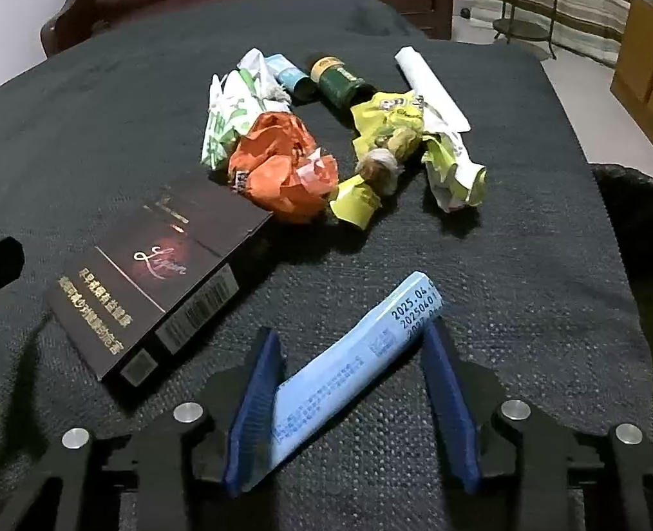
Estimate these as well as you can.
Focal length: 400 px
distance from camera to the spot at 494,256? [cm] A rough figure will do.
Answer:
I'd say 14 cm.
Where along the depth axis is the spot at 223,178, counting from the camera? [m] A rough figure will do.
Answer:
0.18 m or so.
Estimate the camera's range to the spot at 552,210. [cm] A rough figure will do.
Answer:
It's about 15 cm away.
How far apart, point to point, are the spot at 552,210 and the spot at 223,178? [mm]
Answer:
About 151 mm apart.
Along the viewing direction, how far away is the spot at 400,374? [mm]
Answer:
Approximately 116 mm.
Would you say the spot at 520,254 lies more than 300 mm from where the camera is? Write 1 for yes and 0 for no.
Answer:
0
